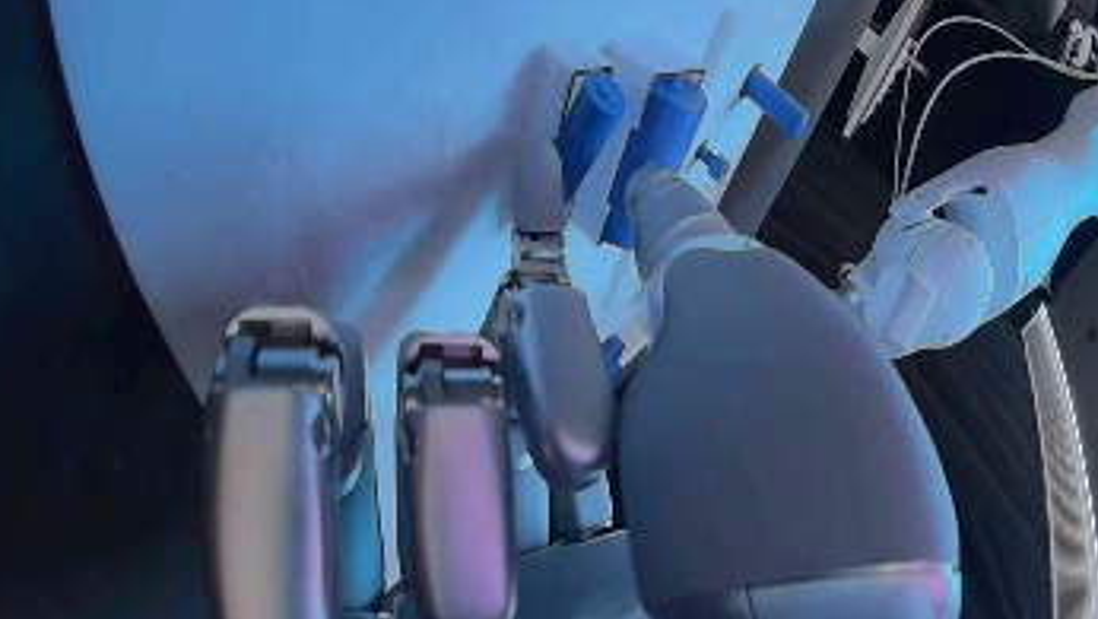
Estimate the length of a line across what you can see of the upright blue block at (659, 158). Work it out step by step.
True size ≈ 2.2 cm
Edge pixels: (625, 144), (681, 167)
Size in pixels = √((681 - 625)² + (167 - 144)²) = 61 px
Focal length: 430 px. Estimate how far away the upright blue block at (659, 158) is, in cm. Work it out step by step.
Distance from the camera = focal length · true size / size in pixels = 430 · 2.2 / 61 = 15.5 cm
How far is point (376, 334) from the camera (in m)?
0.128
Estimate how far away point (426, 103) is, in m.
0.098
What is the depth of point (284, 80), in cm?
6.6
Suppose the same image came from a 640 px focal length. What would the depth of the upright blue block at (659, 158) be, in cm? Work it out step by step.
Distance from the camera = focal length · true size / size in pixels = 640 · 2.2 / 61 = 23.1 cm
